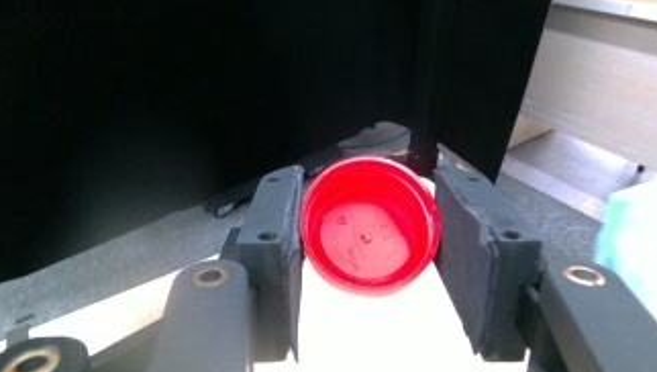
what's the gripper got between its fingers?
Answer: a round red plastic cap
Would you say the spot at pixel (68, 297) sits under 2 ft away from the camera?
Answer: no
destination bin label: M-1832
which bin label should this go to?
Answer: it should go to the bin labelled M-1832.
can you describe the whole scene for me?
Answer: two dark gripper fingers reach in from the bottom with a bright red, round plastic object between them, over a bright white surface. behind it there's a big black panel and a grey floor. on the right there's some pale furniture and a bit of something light teal at the edge.
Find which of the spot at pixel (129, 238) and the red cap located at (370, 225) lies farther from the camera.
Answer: the spot at pixel (129, 238)
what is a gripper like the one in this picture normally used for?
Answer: grabbing and holding things
